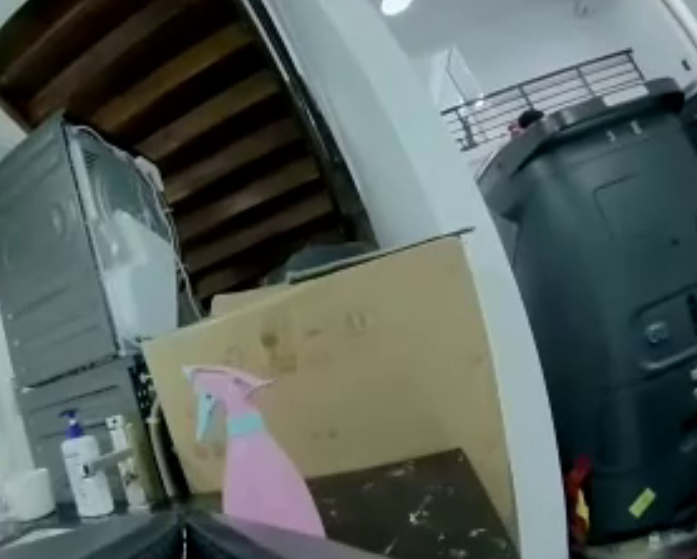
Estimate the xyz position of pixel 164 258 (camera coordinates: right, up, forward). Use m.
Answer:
(-0.592, 0.081, 1.158)

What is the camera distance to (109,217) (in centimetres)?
97.9

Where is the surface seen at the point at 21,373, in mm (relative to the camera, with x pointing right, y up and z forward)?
(-981, -287, 849)

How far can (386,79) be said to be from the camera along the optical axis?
0.80 meters

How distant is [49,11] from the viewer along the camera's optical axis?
1176mm

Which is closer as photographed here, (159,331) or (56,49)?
(159,331)

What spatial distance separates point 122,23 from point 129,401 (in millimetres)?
1689

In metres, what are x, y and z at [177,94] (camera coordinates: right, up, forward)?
(-0.754, 0.927, 1.646)

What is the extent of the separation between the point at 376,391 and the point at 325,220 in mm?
1976

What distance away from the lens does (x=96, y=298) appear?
2.803ft

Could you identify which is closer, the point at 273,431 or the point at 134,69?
the point at 273,431

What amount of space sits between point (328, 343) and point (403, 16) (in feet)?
20.79

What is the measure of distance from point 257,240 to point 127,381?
63.78 inches

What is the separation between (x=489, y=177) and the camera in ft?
3.26

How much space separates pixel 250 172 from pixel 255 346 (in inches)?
70.14

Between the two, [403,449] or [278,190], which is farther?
[278,190]

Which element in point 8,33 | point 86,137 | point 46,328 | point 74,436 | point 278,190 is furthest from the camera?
point 278,190

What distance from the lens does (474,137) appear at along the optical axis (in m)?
5.83

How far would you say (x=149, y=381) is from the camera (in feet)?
2.91

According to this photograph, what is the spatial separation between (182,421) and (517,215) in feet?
2.84

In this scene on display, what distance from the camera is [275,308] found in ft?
1.74

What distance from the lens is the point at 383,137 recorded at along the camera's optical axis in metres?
0.94

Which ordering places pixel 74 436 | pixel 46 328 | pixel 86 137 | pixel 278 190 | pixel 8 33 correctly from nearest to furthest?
pixel 74 436
pixel 46 328
pixel 86 137
pixel 8 33
pixel 278 190
